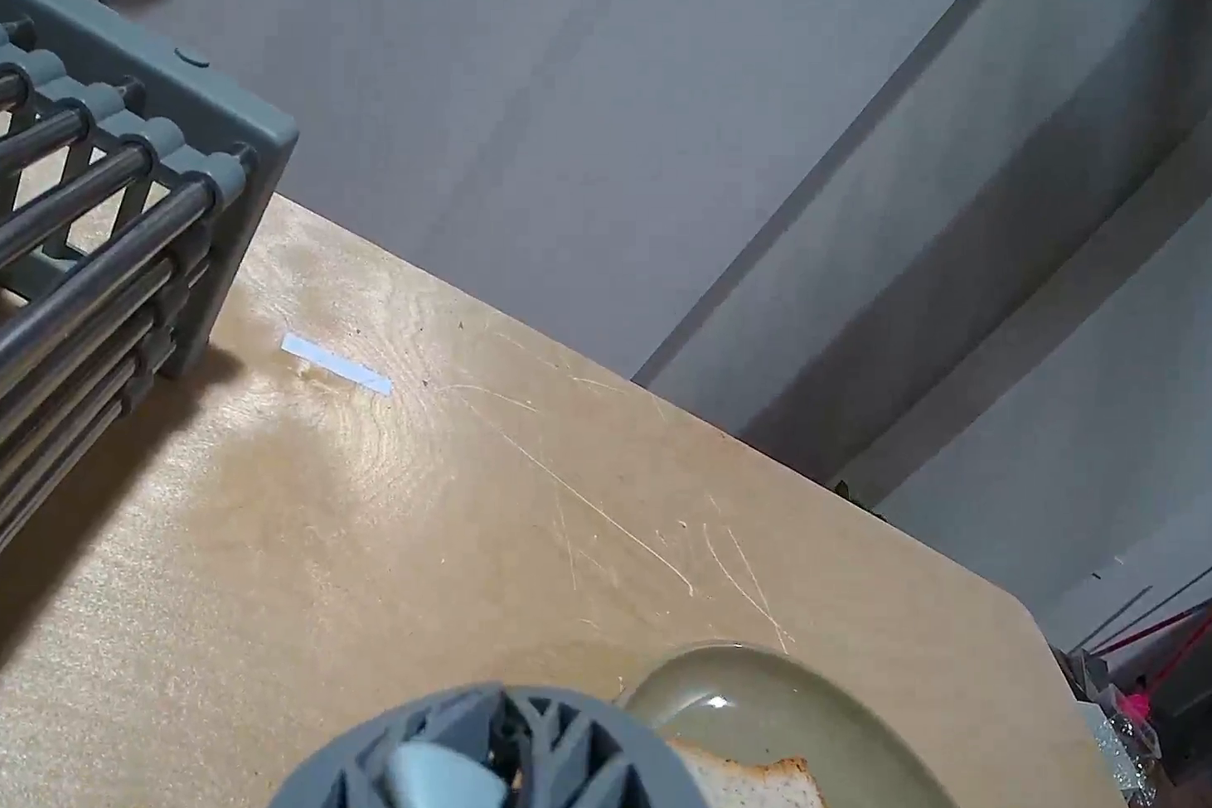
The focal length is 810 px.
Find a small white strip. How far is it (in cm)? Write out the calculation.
Pixel: (291, 345)
Opposite edges: (282, 339), (392, 391)
Apparent size = √((392 - 282)² + (391 - 339)²) = 122 px
True size ≈ 4.5 cm
Distance from the camera = focal length · true size / apparent size = 810 · 4.5 / 122 = 29.9 cm
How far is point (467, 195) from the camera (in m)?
1.684
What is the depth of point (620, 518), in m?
0.339
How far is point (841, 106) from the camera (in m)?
1.395
